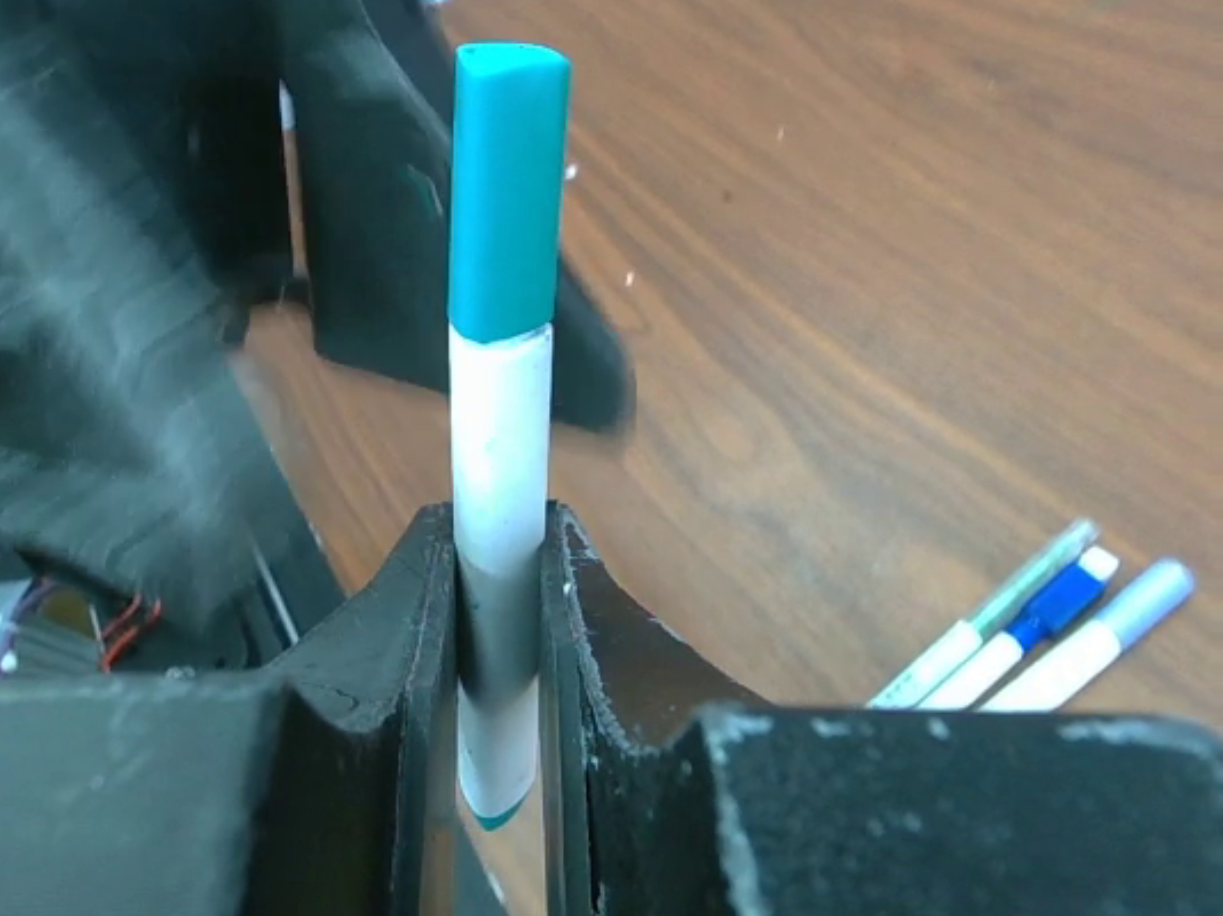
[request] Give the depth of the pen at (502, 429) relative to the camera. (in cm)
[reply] It's about 10.6 centimetres away.
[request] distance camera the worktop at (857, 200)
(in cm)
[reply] Somewhere near 39.9 centimetres.
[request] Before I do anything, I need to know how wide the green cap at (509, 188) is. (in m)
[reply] Probably around 0.012 metres.
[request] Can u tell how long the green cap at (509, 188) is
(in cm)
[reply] 3.1 centimetres end to end.
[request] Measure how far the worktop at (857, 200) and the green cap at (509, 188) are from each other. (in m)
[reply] 0.351 metres or so.
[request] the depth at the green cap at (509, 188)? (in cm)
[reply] It's 9.3 centimetres away.
